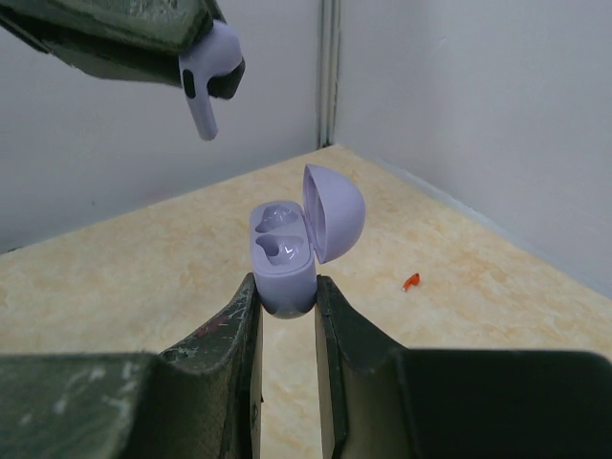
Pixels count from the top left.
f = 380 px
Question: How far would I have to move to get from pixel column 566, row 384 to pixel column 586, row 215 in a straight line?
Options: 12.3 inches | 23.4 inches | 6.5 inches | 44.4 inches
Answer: 23.4 inches

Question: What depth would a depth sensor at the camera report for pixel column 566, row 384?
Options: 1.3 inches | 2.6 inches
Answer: 1.3 inches

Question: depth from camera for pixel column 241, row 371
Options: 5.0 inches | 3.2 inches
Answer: 3.2 inches

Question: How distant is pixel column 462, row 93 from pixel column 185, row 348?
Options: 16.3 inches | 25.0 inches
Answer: 25.0 inches

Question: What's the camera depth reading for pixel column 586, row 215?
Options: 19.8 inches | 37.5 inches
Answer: 19.8 inches

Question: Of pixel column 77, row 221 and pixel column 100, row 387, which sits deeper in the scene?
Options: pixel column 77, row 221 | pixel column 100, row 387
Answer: pixel column 77, row 221

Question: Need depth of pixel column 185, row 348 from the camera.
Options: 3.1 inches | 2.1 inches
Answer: 3.1 inches

